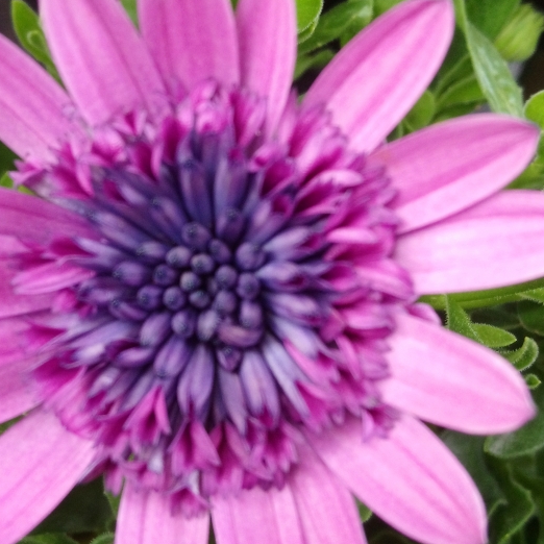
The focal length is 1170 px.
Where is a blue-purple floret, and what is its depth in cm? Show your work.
Location: (219, 293)
Edges: (188, 496), (253, 99)
Apparent size = sqrt((253 - 188)^2 + (496 - 99)^2) = 402 px
Actual size ≈ 3.5 cm
Distance = focal length * actual size / apparent size = 1170 * 3.5 / 402 = 10.2 cm
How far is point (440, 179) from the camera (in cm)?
9.8
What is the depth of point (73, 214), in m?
0.106
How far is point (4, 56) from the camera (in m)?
0.103
